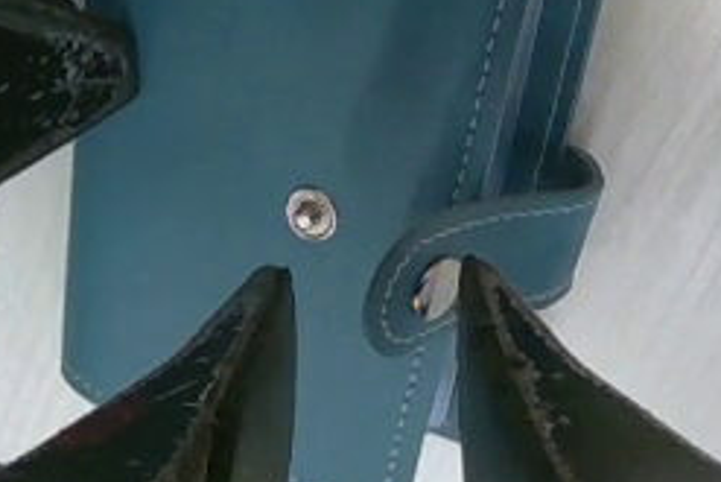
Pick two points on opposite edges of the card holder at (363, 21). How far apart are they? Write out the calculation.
True size ≈ 8.8 cm
Edges: (78, 153), (600, 185)
Size in the image = √((600 − 78)² + (185 − 153)²) = 523 px
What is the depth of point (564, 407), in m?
0.096
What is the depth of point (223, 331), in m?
0.116
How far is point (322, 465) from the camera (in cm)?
19.1
